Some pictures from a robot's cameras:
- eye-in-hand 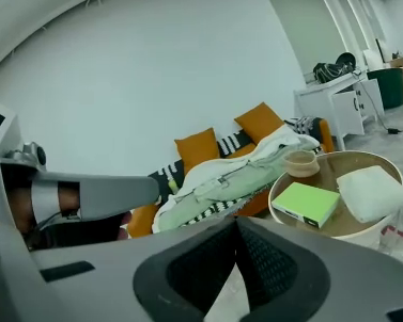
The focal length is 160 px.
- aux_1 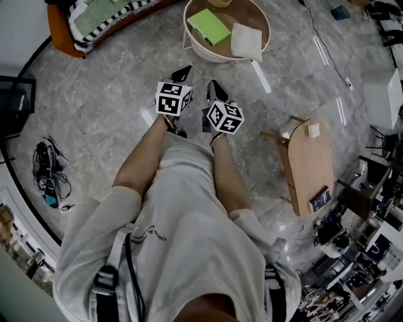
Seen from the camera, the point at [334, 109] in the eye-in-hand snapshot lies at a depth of 1.23 metres.
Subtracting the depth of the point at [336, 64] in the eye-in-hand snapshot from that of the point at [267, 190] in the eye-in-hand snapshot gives -0.17 metres.
